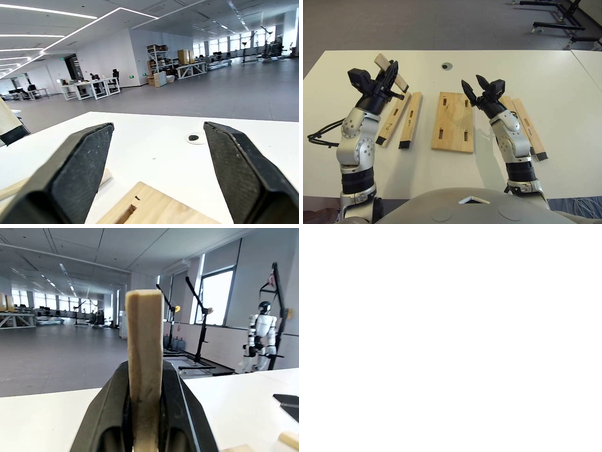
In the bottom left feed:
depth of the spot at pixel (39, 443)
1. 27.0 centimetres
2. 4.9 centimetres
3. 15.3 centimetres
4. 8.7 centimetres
1
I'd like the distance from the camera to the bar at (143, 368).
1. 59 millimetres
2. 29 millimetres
1
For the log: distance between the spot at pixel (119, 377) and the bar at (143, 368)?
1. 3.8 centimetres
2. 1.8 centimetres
2
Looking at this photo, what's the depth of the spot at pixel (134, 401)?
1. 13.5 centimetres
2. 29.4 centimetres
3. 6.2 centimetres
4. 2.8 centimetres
3
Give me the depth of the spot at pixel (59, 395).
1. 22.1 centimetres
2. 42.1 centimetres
2
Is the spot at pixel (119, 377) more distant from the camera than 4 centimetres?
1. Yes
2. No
1
